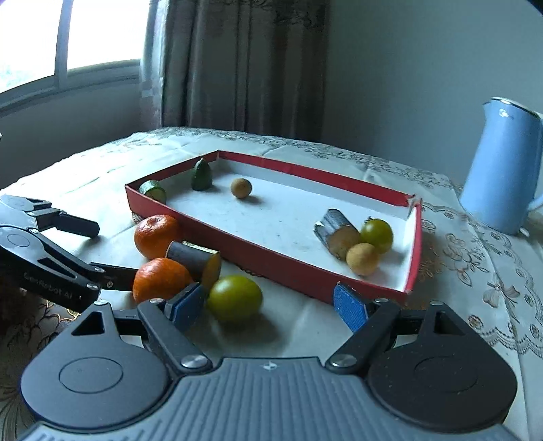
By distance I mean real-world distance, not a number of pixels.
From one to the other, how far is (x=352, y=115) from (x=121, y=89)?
1084 millimetres

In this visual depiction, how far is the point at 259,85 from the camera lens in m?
0.980

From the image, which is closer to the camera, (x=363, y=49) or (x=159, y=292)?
(x=159, y=292)

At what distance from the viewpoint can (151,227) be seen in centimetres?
20.6

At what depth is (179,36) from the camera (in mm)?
687

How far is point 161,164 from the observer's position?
0.447 meters

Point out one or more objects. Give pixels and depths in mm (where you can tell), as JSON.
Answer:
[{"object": "window", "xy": [68, 44]}, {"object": "red tray", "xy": [272, 253], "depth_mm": 184}, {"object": "green fruit", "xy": [235, 298], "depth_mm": 155}]

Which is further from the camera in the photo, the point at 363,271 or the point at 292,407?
the point at 363,271

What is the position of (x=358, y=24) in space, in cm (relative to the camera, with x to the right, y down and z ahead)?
(45.4, -102.4, 92.9)

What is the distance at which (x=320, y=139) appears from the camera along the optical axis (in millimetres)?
1348

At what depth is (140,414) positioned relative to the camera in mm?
35

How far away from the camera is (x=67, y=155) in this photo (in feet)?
2.424

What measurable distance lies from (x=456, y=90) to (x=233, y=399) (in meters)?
1.247

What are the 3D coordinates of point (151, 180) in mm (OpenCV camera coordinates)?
(-146, -57, 289)

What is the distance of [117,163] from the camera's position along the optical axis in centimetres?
45.2

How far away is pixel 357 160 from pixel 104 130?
93.6 cm

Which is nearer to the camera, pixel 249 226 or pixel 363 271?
pixel 363 271

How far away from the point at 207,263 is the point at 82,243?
0.553 ft
